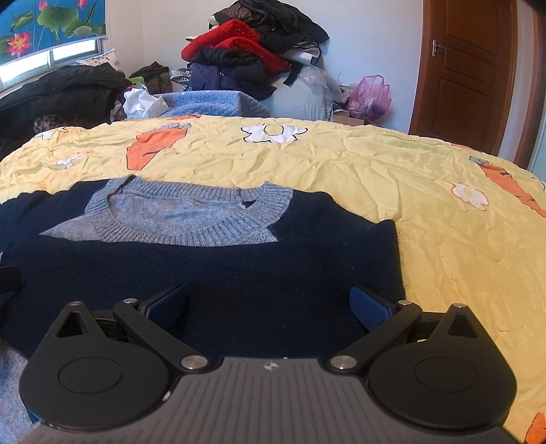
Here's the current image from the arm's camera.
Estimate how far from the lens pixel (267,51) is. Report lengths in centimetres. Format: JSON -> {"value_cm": 128.7}
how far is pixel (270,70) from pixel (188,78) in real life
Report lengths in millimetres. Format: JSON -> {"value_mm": 518}
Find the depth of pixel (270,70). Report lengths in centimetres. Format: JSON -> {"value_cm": 137.8}
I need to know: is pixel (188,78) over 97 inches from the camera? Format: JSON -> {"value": false}
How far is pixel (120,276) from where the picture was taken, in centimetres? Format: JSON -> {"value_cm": 13.5}
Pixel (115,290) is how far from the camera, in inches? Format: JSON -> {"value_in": 5.0}
